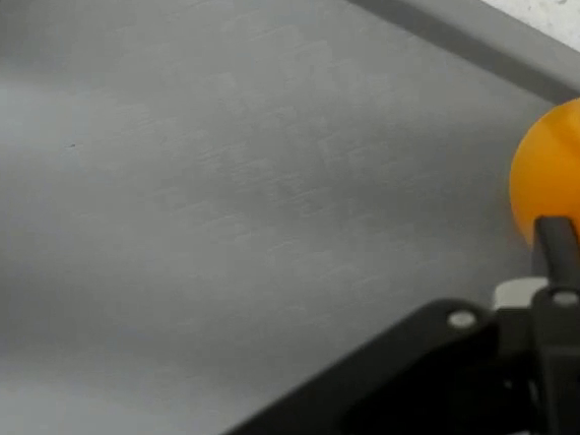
<question>Locate the tray and estimate the distance from the camera (centimetres).</question>
<answer>column 185, row 184, 28.0 centimetres</answer>
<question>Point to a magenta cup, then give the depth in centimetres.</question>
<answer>Not in frame</answer>
